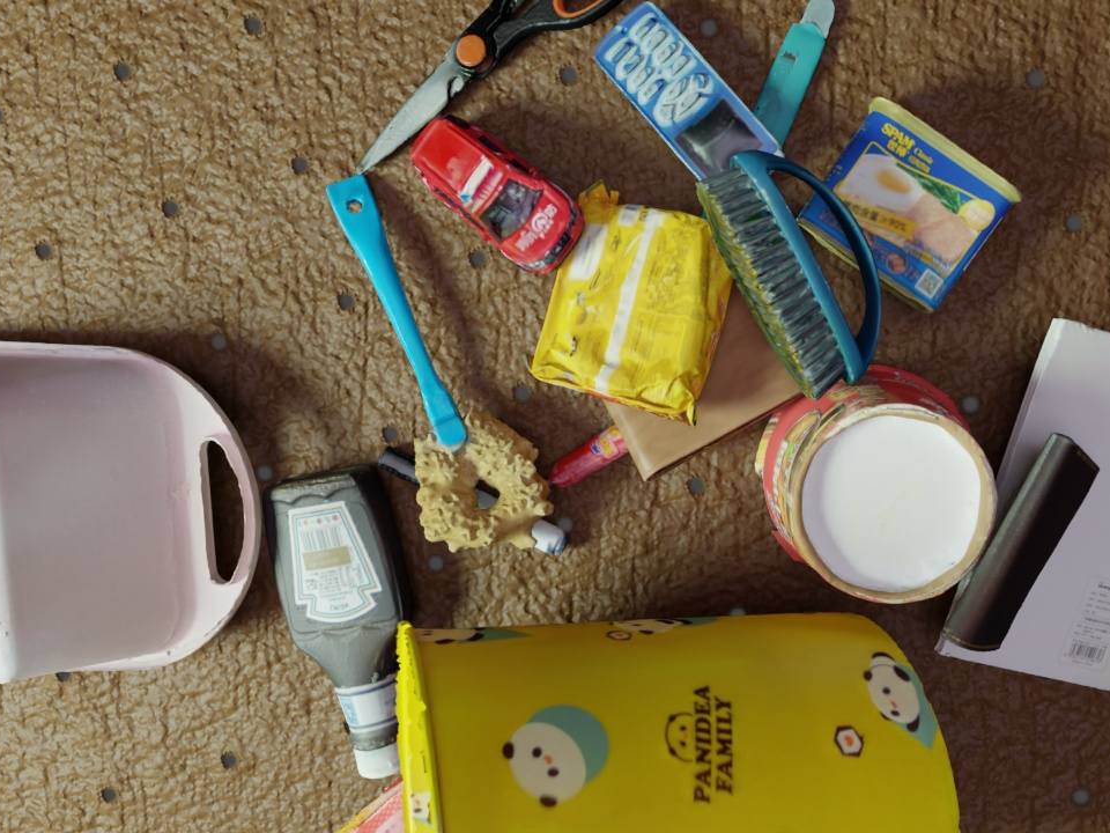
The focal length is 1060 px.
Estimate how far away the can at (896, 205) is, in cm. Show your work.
Edges: (837, 158), (974, 255)
Real size across the line of sight ≈ 9.8 cm
Apparent size = √((974 − 837)² + (255 − 158)²) = 168 px
Distance from the camera = focal length × real size ÷ apparent size = 1060 × 9.8 ÷ 168 = 61.8 cm
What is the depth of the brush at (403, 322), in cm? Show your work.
Edges: (333, 182), (541, 552)
Real size across the line of sight ≈ 25.8 cm
Apparent size = √((541 − 333)² + (552 − 182)²) = 424 px
Distance from the camera = focal length × real size ÷ apparent size = 1060 × 25.8 ÷ 424 = 64.5 cm
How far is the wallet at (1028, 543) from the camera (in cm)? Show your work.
Edges: (1076, 445), (962, 648)
Real size across the line of sight ≈ 12.7 cm
Apparent size = √((1076 − 962)² + (648 − 445)²) = 233 px
Distance from the camera = focal length × real size ÷ apparent size = 1060 × 12.7 ÷ 233 = 57.8 cm
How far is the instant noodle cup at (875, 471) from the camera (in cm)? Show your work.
Edges: (761, 482), (994, 482)
Real size across the line of sight ≈ 13.5 cm
Apparent size = 994 − 761 = 233 px
Distance from the camera = focal length × real size ÷ apparent size = 1060 × 13.5 ÷ 233 = 61.4 cm
